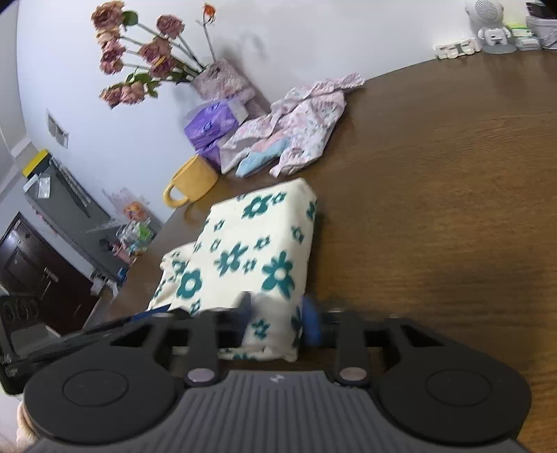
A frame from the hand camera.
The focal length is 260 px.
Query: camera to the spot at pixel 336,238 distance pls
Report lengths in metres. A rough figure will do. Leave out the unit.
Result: 0.23
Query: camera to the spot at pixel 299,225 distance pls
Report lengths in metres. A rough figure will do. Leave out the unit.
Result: 0.21
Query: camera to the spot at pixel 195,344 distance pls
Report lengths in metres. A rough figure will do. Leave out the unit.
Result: 0.07
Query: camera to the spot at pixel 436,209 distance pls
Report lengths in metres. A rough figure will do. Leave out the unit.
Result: 0.18
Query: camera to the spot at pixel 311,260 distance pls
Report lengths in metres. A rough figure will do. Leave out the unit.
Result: 0.23
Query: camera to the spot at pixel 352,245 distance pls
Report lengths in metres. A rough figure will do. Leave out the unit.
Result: 0.21
